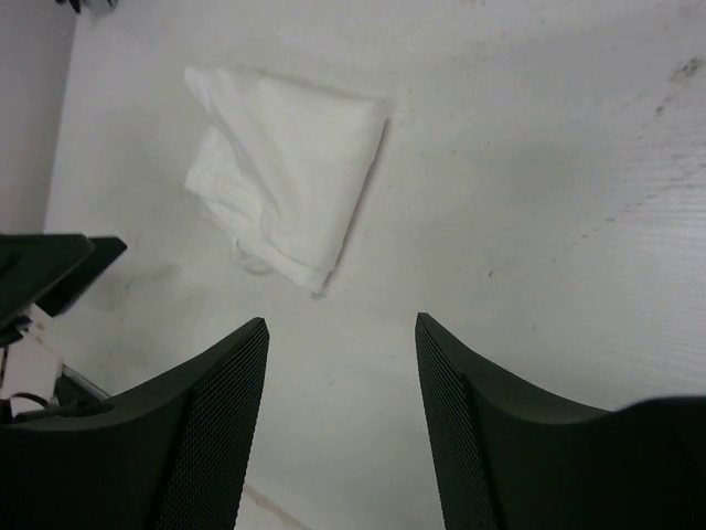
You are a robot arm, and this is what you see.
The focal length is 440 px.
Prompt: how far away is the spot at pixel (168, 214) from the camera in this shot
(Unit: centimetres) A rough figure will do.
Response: 41

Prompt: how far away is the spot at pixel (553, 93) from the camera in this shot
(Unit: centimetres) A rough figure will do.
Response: 21

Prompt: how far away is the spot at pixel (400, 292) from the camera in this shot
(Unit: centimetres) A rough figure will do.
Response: 25

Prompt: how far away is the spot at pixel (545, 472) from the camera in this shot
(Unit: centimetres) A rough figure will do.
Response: 5

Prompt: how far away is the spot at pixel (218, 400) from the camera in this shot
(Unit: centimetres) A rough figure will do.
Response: 10

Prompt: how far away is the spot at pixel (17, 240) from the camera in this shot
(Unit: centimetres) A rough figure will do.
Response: 25

